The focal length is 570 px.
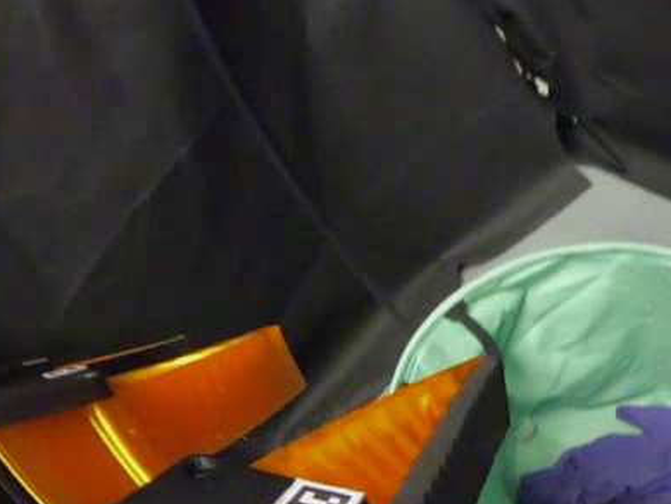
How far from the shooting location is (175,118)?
3.035 ft

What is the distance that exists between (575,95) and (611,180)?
0.199 metres

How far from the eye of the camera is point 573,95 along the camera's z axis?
0.929 metres

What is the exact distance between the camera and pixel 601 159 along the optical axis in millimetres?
955

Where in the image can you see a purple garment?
(625, 487)

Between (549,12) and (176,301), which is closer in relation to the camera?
(549,12)

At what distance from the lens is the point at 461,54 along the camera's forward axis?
927mm

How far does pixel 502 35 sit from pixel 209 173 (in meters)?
0.624

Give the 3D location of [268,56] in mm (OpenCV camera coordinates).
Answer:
(-141, -367, 937)

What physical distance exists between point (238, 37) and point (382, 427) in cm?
91.2

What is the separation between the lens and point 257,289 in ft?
3.849

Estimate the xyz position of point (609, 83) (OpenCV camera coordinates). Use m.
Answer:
(0.464, -0.330, 0.828)

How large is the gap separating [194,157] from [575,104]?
72.8 cm

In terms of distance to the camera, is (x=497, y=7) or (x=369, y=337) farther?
(x=369, y=337)

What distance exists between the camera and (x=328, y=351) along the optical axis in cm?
120.9

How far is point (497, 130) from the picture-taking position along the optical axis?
3.298 feet

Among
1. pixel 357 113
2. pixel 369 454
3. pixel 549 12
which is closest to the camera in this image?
pixel 369 454

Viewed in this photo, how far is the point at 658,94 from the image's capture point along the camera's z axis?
74.8cm

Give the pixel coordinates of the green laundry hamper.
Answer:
(616,328)
